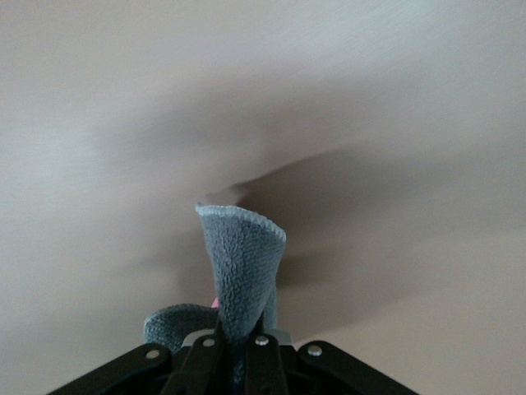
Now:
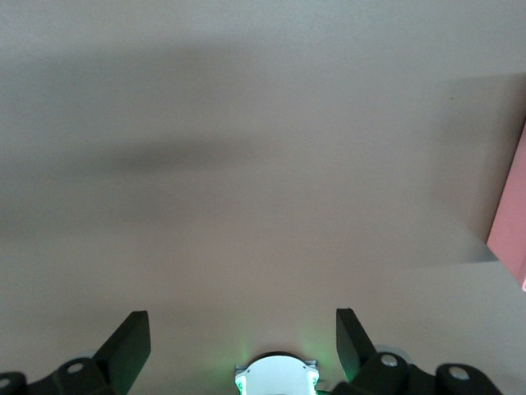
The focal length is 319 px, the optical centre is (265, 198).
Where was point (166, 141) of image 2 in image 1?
[121, 314]
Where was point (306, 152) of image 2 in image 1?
[397, 288]
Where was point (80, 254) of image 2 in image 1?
out of view
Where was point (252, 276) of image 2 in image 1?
out of view
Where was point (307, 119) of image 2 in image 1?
[378, 221]
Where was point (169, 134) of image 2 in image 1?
[121, 302]
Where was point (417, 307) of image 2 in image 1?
out of view
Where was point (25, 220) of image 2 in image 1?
out of view
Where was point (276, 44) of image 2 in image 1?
[250, 82]
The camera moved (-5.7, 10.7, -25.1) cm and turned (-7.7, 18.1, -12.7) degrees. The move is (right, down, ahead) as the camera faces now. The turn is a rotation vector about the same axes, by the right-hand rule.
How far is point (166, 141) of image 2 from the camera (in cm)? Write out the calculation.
Same point in image 1: (121, 314)
Lens distortion: small
Corrected for the turn = (121, 314) rotated by (7.7, -18.1, 12.7) degrees = (-41, 236)
Shift in x = -41 − 166 = -207 px
Pixels from centre = -41 − 265 = -306 px
Depth = (focal length × move right − pixels from centre × move ahead) / shift = (319 × (-5.7) − (-306) × (-25.1)) / (-207) = (-1818.3 − 7680.6) / (-207) = -9498.9 / (-207) = 45.9 cm
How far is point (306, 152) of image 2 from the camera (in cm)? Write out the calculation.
Same point in image 1: (397, 288)
Lens distortion: small
Corrected for the turn = (397, 288) rotated by (7.7, -18.1, 12.7) degrees = (272, 252)
Shift in y = 252 − 152 = 100 px
Pixels from centre = 252 − 198 = 54 px
Depth = (focal length × move down − pixels from centre × move ahead) / shift = (319 × 10.7 − 54 × (-25.1)) / 100 = (3413.3 − (-1355.4)) / 100 = 4768.7 / 100 = 47.7 cm
